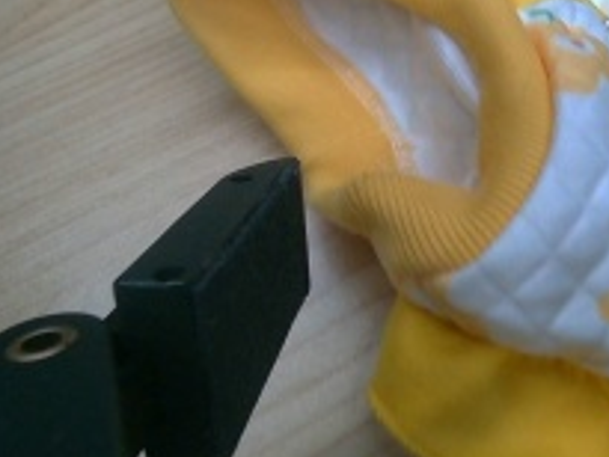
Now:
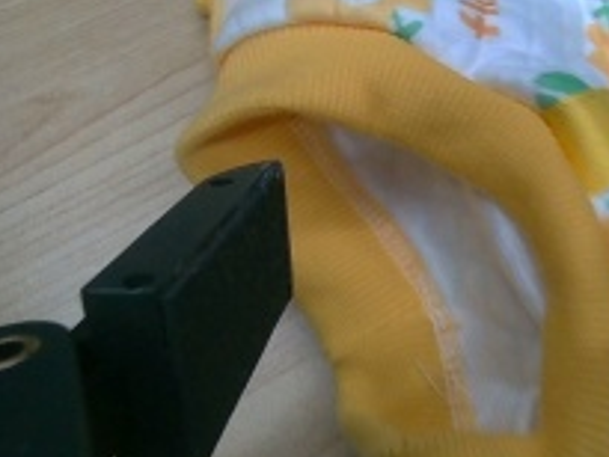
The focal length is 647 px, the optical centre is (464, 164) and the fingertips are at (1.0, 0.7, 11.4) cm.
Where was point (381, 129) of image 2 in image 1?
out of view
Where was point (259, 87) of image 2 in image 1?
out of view
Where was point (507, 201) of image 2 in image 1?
[447, 20]
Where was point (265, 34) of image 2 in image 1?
out of view
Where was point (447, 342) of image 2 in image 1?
[403, 157]
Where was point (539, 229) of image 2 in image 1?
[472, 31]
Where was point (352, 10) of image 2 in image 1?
out of view
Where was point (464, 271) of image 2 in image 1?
[417, 102]
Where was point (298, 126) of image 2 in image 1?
out of view
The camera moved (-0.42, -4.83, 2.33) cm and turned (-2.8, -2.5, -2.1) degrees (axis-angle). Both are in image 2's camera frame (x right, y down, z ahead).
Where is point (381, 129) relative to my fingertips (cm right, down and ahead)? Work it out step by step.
In image 1: out of view, so can't triangulate
Depth ~ 12.7 cm
Right of the camera = (x - centre x) * depth / focal length = (381 - 464) * 12.7 / 647 = -1.6 cm
Down from the camera = (y - centre y) * depth / focal length = (129 - 164) * 12.7 / 647 = -0.7 cm
Offset = (right, down, depth) - fingertips = (-1.6, -0.7, 12.7) - (1.0, 0.7, 11.4) = (-2.6, -1.4, 1.3) cm
Would the fingertips close on that exact spot? no
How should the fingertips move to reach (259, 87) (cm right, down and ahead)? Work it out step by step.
In image 1: out of view, so can't triangulate
Depth ~ 12.6 cm
Right of the camera = (x - centre x) * depth / focal length = (259 - 464) * 12.6 / 647 = -4.0 cm
Down from the camera = (y - centre y) * depth / focal length = (87 - 164) * 12.6 / 647 = -1.5 cm
Offset = (right, down, depth) - fingertips = (-4.0, -1.5, 12.6) - (1.0, 0.7, 11.4) = (-5.0, -2.2, 1.2) cm
Would the fingertips close on that exact spot? no
